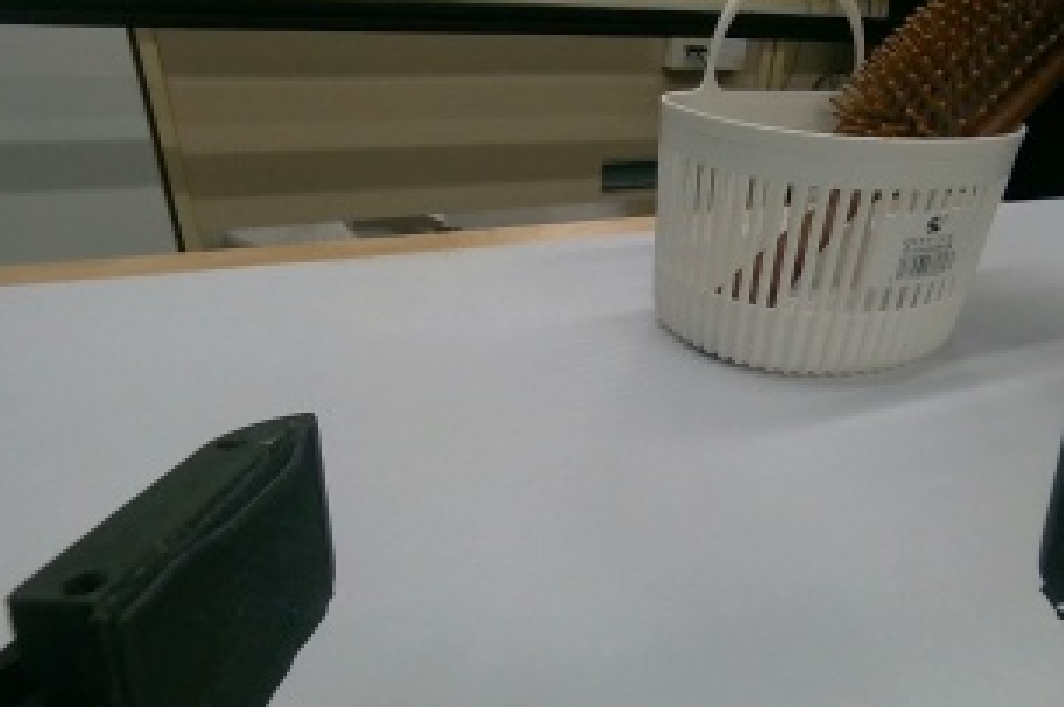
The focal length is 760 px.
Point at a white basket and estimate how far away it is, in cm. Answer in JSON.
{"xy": [831, 239], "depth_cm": 29.0}
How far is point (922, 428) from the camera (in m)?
0.29
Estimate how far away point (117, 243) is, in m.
1.25
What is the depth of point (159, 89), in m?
1.19
